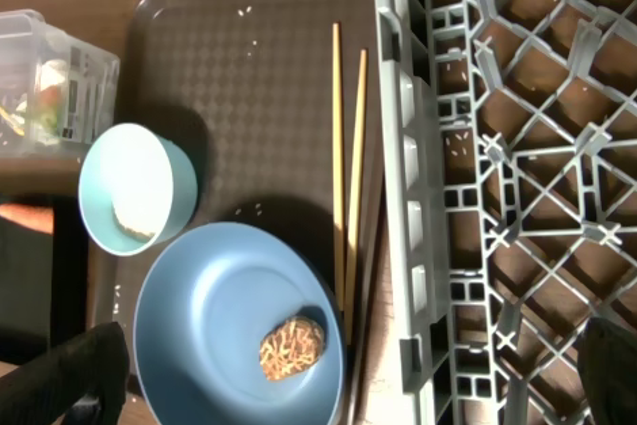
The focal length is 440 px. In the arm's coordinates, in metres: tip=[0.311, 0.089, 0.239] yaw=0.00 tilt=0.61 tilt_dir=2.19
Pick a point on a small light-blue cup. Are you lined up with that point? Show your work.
Small light-blue cup: pixel (126, 136)
Where the gripper would land if lowered straight down: (482, 264)
Error right in the image ≈ -0.316 m
Error up in the image ≈ 0.107 m
Image right, in the arm's axes = (cos(yaw), sin(yaw)) = (cos(0.00), sin(0.00)) = (1.000, 0.000)
Image up, in the arm's axes = (-sin(yaw), cos(yaw)) = (0.000, 1.000)
Move = error right × image right + error up × image up = -0.316 × (1.000, 0.000) + 0.107 × (0.000, 1.000) = (-0.316, 0.107) m
New position = tip + move = (0.311, 0.089) + (-0.316, 0.107) = (-0.005, 0.196) m
Distance to move = √((-0.316)² + 0.107²) = 0.334 m
Lined up (within 0.02 m)? 0.334 ≥ 0.02, so no
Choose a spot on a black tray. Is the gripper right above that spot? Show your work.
Black tray: pixel (227, 63)
Where the gripper would land if lowered straight down: (482, 264)
Error right in the image ≈ -0.235 m
Error up in the image ≈ 0.179 m
Image right, in the arm's axes = (cos(yaw), sin(yaw)) = (cos(0.00), sin(0.00)) = (1.000, 0.000)
Image up, in the arm's axes = (-sin(yaw), cos(yaw)) = (0.000, 1.000)
Move = error right × image right + error up × image up = -0.235 × (1.000, 0.000) + 0.179 × (0.000, 1.000) = (-0.235, 0.179) m
New position = tip + move = (0.311, 0.089) + (-0.235, 0.179) = (0.076, 0.268) m
Distance to move = √((-0.235)² + 0.179²) = 0.295 m
Lined up (within 0.02 m)? 0.295 ≥ 0.02, so no
